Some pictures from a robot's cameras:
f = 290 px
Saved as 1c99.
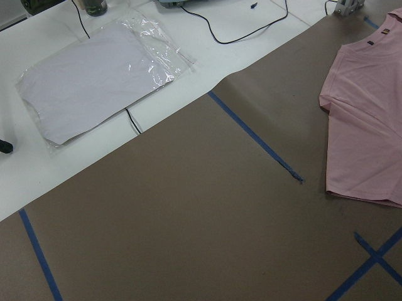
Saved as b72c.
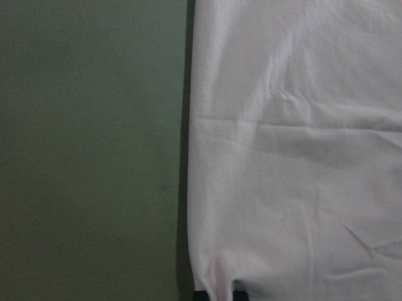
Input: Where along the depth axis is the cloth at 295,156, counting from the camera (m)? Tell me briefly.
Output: About 0.179 meters.
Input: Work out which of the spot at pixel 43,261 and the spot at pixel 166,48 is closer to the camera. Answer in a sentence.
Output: I'd say the spot at pixel 43,261.
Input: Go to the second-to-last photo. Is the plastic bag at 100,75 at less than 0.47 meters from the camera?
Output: No.
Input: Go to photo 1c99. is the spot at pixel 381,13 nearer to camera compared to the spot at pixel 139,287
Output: No.
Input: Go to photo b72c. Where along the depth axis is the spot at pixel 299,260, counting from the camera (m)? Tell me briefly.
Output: Roughly 0.172 meters.
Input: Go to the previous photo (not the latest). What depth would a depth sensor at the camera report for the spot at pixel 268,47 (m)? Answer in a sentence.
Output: I'd estimate 0.787 meters.
